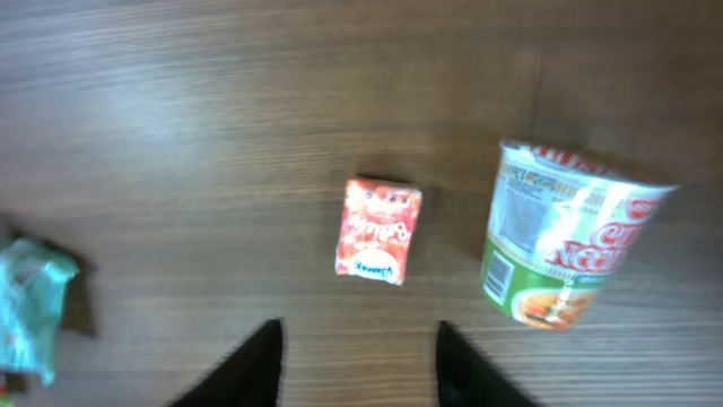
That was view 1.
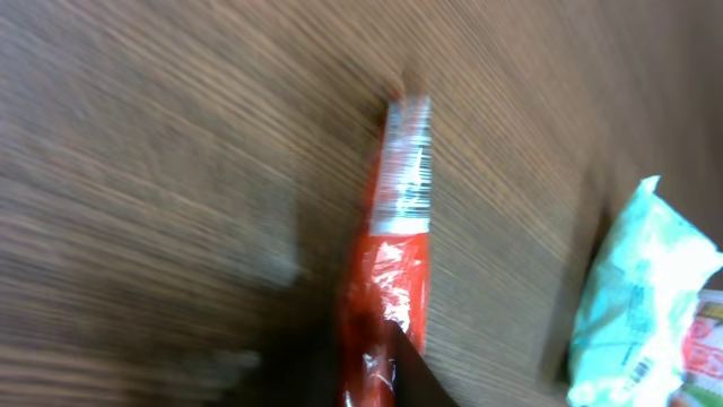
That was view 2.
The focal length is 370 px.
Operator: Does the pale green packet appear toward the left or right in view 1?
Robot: left
